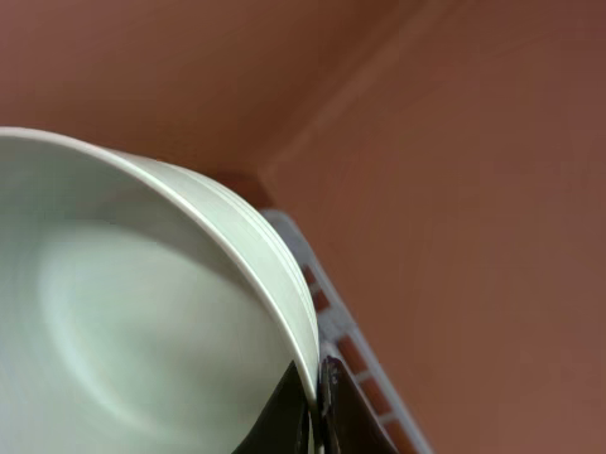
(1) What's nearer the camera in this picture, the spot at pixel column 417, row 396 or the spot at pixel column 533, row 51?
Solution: the spot at pixel column 533, row 51
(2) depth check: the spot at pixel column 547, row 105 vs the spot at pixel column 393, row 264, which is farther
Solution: the spot at pixel column 393, row 264
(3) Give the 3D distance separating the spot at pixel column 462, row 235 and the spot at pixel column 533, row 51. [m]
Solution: approximately 0.191 m
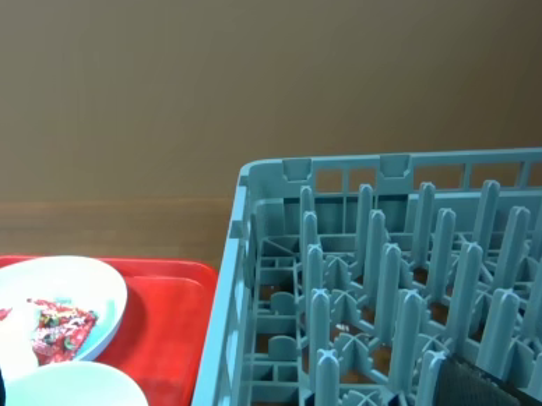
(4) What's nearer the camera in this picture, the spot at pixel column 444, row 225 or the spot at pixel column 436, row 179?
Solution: the spot at pixel column 444, row 225
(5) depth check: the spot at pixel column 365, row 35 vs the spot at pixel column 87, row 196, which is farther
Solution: the spot at pixel column 87, row 196
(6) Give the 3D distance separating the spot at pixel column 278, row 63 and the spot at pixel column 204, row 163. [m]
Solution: approximately 0.164 m
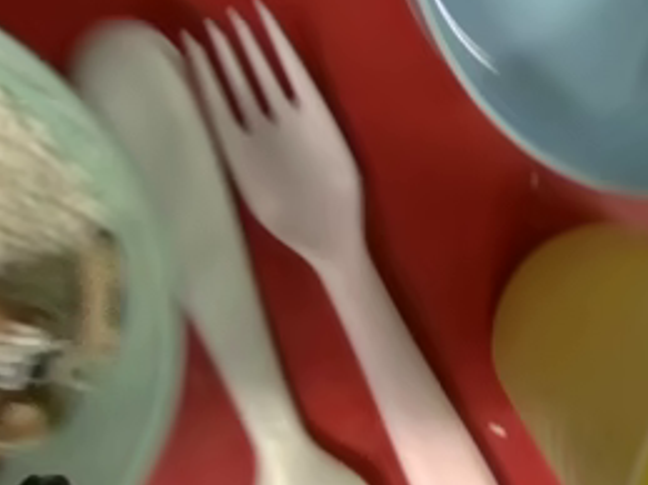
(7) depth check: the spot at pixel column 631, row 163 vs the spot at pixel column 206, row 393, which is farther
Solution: the spot at pixel column 206, row 393
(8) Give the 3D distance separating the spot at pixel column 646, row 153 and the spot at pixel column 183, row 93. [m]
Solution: approximately 0.097 m
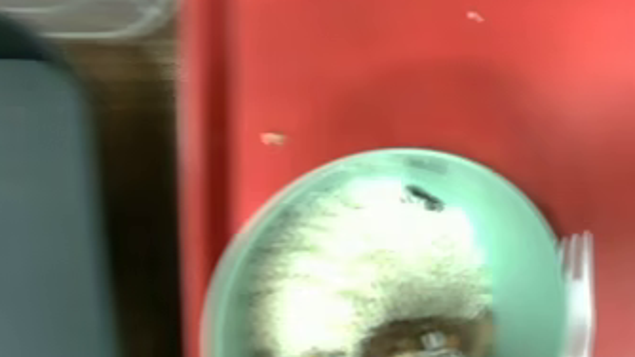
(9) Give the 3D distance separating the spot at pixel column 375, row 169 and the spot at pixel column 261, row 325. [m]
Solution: approximately 0.068 m
